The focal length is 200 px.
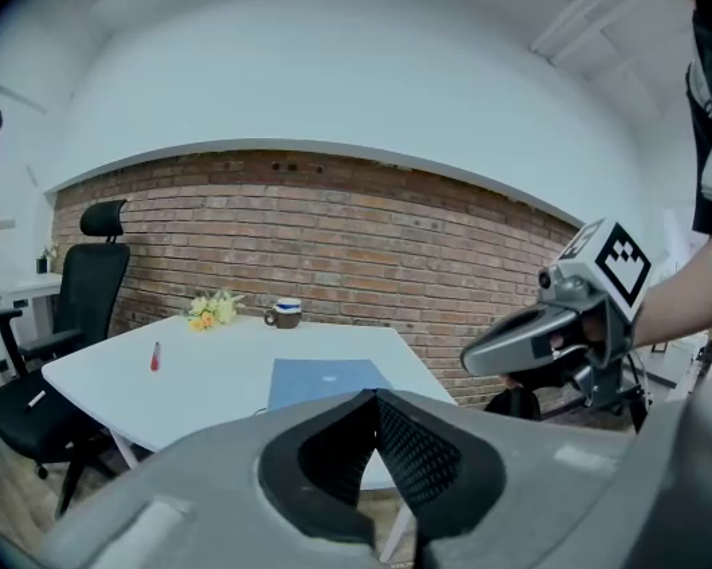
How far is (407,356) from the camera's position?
1.689ft

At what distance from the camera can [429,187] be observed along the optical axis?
845mm

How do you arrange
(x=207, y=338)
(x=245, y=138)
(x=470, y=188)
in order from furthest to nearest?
(x=470, y=188) → (x=245, y=138) → (x=207, y=338)

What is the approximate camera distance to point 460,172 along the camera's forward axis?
2.413 ft

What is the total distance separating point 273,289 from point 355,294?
1.153 ft

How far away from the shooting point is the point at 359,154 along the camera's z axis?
2.468 ft

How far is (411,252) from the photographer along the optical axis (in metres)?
0.863

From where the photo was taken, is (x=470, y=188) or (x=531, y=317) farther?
(x=470, y=188)

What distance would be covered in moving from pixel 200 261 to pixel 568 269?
3.772ft

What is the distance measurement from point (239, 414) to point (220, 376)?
0.391 ft

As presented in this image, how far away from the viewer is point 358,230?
84.8cm

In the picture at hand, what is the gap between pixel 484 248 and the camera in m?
0.874

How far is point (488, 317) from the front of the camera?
0.899 m

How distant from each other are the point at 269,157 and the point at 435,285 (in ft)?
3.130

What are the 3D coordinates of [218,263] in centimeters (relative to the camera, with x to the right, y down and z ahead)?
(-61.8, -9.4, 83.4)

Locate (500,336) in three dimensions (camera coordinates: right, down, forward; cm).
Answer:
(12.7, 4.6, 15.0)

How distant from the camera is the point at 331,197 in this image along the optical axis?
2.740 ft

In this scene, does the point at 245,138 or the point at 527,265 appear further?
the point at 527,265

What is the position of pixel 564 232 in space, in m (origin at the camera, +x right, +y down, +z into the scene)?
(1.310, -0.344, 0.886)

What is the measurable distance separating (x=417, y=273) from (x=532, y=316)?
0.731m

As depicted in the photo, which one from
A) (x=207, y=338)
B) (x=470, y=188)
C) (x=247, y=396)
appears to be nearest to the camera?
(x=247, y=396)

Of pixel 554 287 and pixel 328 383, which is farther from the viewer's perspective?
pixel 328 383

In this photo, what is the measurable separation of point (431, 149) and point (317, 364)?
86.7 centimetres
